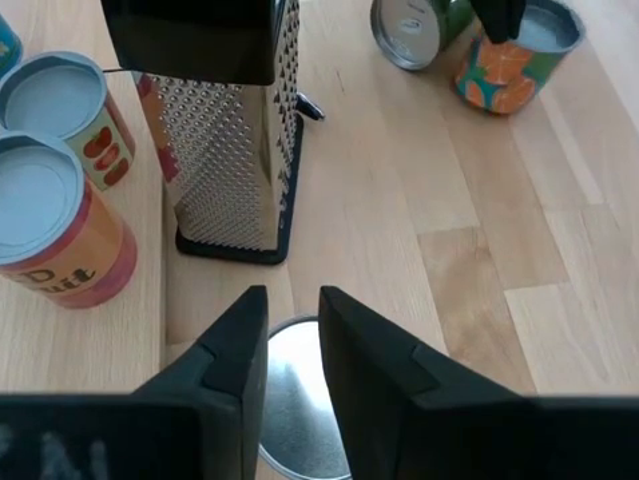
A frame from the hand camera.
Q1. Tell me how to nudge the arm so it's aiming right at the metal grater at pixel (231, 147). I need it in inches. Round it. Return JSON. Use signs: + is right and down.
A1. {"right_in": -1, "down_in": -1}

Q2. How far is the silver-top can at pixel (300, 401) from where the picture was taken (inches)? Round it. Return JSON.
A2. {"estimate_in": 7}

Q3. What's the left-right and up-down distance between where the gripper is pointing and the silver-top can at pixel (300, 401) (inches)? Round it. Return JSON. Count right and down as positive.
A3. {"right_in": 0, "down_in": 3}

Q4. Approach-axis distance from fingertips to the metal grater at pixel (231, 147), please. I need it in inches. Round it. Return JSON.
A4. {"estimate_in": 4}

